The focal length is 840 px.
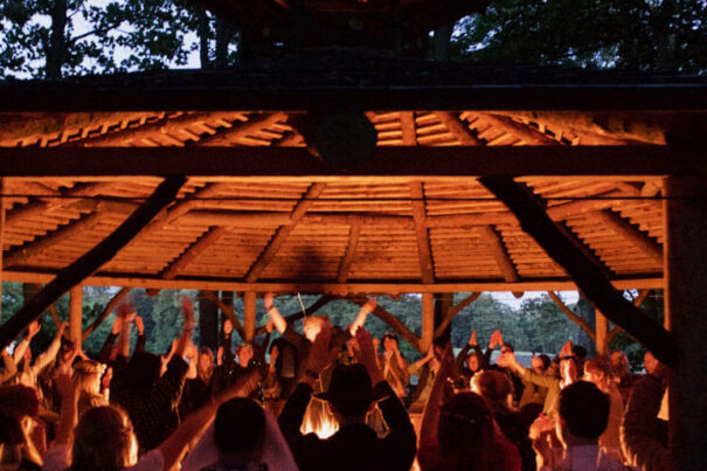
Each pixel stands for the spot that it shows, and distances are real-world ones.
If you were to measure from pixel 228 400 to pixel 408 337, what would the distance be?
31.6 ft

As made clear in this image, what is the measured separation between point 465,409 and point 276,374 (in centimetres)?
663

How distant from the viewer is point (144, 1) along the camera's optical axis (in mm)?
23161

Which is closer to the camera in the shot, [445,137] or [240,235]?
[445,137]

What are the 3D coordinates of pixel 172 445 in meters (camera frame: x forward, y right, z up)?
(4.85, -1.06, -1.23)

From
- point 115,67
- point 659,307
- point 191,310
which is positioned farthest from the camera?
point 115,67

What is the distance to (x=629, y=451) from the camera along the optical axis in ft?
17.2

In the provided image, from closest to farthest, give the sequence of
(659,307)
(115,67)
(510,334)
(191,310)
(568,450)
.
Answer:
(568,450)
(191,310)
(659,307)
(115,67)
(510,334)

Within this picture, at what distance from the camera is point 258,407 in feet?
13.2

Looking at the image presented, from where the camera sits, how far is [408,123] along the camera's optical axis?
747cm

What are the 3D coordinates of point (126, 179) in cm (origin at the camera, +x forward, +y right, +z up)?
(526, -142, 35)

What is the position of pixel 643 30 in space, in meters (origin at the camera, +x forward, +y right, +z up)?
(18.94, 6.44, 4.54)

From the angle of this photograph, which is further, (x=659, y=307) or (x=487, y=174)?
(x=659, y=307)

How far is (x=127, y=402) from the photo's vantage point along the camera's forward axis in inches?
215

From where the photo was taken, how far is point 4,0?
21.9 m

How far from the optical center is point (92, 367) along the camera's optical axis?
651cm

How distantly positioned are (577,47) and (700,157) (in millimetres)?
15104

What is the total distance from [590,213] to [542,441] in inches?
200

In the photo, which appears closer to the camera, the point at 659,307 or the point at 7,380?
the point at 7,380

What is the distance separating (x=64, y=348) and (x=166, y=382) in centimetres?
461

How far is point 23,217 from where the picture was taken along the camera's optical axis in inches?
302

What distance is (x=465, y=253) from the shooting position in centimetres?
1188

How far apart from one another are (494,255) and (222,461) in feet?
26.1
